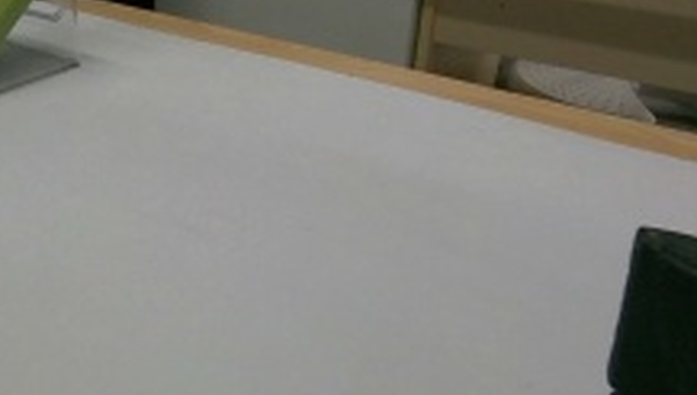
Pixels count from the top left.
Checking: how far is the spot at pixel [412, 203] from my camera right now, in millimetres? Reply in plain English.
The spot at pixel [412, 203] has a depth from the camera of 344 mm.
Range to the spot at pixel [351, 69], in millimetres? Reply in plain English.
The spot at pixel [351, 69] sits 563 mm from the camera.
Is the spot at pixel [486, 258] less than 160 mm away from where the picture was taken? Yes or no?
No.
